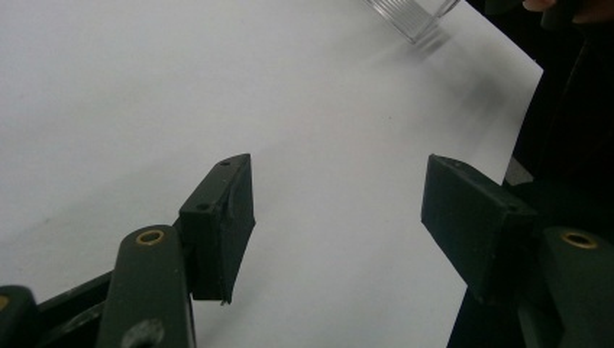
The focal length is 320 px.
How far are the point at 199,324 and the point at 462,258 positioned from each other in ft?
0.361

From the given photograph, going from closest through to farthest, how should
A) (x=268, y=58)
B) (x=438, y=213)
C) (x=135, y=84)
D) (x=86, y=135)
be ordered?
1. (x=438, y=213)
2. (x=86, y=135)
3. (x=135, y=84)
4. (x=268, y=58)

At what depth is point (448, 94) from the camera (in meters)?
0.323

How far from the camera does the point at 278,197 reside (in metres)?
0.181

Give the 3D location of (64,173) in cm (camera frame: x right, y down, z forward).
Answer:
(-11.0, 0.0, 14.1)

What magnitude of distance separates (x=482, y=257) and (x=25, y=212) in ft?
0.550

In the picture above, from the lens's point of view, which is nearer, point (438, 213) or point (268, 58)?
point (438, 213)

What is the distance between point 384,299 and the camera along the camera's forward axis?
0.585ft

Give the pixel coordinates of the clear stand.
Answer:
(411, 16)

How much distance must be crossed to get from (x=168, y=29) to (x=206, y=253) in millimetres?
191

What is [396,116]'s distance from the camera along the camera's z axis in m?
0.267

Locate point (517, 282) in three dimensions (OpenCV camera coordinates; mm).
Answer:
(50, 26, 74)

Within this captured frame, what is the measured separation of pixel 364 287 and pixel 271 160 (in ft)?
0.300

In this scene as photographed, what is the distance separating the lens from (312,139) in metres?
0.214

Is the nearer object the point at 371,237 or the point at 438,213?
the point at 438,213

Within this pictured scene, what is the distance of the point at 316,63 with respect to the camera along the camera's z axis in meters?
0.257

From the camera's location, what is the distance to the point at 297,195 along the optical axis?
0.616ft

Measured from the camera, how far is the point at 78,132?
152 mm
